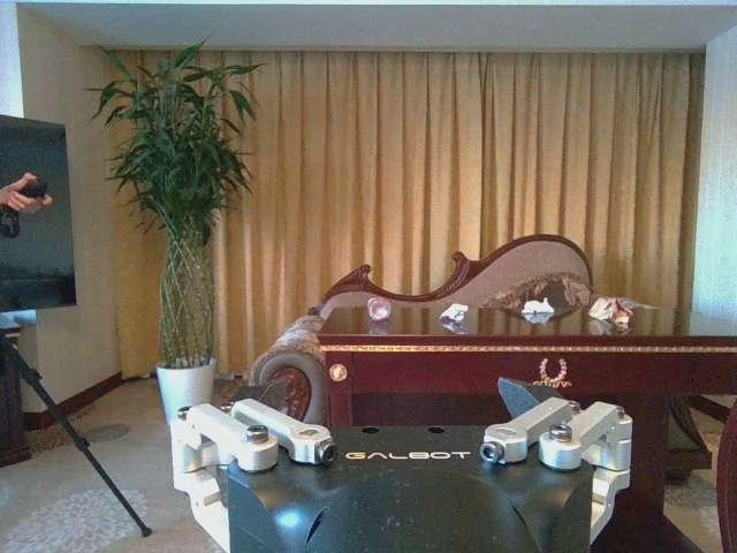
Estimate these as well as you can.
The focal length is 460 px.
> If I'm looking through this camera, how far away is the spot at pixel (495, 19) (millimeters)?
2537
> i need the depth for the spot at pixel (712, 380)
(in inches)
44.9
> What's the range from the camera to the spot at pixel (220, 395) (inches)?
118.4
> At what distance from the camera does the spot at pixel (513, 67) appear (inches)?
125.9
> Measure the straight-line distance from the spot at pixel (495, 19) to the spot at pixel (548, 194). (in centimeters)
126.6
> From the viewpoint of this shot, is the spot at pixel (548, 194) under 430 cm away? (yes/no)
yes
